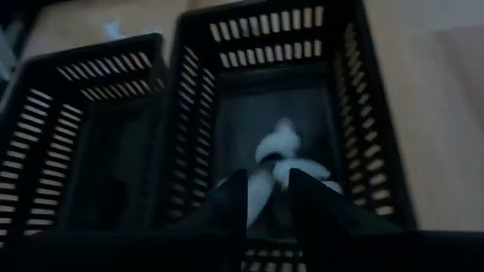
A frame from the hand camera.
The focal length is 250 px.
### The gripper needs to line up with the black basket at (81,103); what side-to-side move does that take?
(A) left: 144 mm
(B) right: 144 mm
A

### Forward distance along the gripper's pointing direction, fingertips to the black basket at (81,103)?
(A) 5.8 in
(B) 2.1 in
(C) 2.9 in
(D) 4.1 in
D

